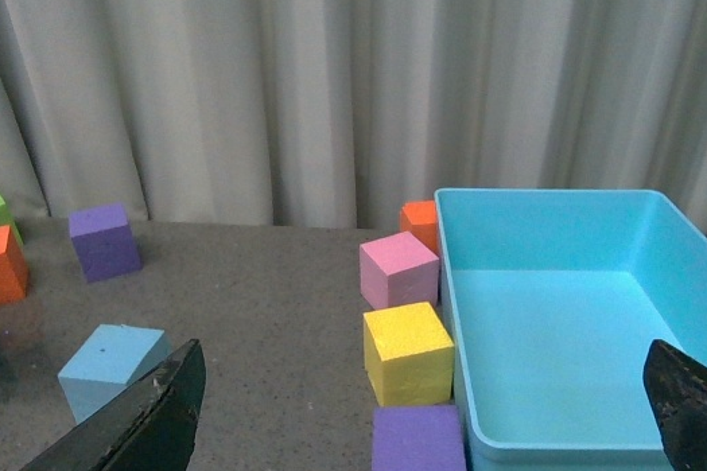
Question: After a 19 cm push forward along its pointing axis, is the end effector still shy of the purple cube seen at (418,450)?
Answer: No.

Question: Where do I need to move, side to side and up and down, to be pointing at the purple cube seen at (418,450)? Roughly is fine.
Answer: Right 2 cm, down 22 cm.

